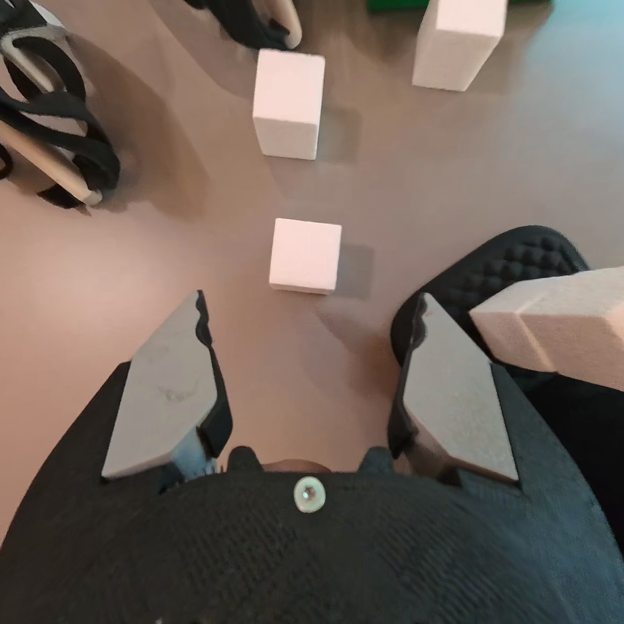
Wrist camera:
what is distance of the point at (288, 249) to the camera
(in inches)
7.5 in
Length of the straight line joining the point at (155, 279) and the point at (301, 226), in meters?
0.143 m
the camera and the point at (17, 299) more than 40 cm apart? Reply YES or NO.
NO
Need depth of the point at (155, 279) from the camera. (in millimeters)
234 mm
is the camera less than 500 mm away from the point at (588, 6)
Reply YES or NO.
YES
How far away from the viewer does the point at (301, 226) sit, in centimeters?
19.0 cm
